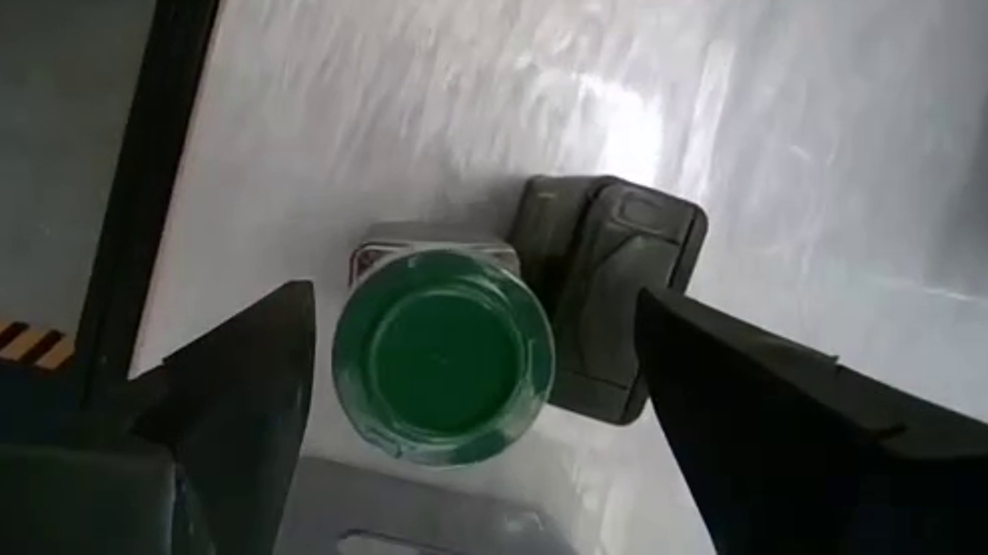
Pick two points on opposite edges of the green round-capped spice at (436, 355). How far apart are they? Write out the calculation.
True span ≈ 4.1 cm
Opposite edges: (332, 355), (555, 355)
Apparent span = 555 - 332 = 223 px
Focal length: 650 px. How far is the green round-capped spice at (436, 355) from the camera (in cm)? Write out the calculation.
Depth = focal length × true span / apparent span = 650 × 4.1 / 223 = 12.0 cm
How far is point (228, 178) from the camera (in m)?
0.23
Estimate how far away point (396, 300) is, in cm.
11.6
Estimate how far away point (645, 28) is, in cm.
23.6
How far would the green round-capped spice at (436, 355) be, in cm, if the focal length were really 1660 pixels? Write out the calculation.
Depth = focal length × true span / apparent span = 1660 × 4.1 / 223 = 30.5 cm
